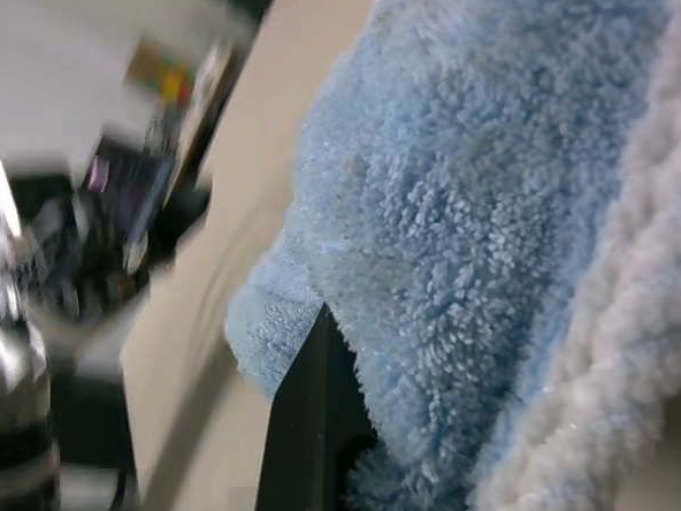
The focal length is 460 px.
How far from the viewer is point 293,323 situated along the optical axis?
0.314 feet

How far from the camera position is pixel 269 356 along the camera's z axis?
96mm

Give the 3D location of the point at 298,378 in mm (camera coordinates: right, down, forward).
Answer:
(-6, 18, 68)

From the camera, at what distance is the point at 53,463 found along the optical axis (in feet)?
1.08

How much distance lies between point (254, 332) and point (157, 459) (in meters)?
0.38

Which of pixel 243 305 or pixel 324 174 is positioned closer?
pixel 324 174

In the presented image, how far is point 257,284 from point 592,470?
0.08 metres

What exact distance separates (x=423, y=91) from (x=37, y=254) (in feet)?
0.72

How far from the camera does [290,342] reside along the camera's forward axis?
3.69 inches

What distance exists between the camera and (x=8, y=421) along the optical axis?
29.6 cm

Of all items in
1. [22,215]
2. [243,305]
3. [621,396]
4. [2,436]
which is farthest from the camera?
[2,436]

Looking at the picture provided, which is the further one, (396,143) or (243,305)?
(243,305)

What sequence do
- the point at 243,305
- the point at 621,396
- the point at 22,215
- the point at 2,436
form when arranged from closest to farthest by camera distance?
the point at 621,396 < the point at 243,305 < the point at 22,215 < the point at 2,436

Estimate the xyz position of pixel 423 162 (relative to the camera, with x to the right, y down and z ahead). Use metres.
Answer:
(0.011, -0.013, 0.062)

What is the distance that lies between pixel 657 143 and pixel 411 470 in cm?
5.6

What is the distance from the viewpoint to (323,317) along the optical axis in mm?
66

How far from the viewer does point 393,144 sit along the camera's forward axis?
0.07 metres

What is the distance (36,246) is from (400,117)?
0.705 feet

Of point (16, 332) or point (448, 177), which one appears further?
point (16, 332)

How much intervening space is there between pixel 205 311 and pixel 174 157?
238 millimetres

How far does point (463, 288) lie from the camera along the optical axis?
0.06 metres

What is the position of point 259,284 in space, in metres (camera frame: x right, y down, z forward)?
(-0.020, 0.007, 0.112)

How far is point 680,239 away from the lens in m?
0.06
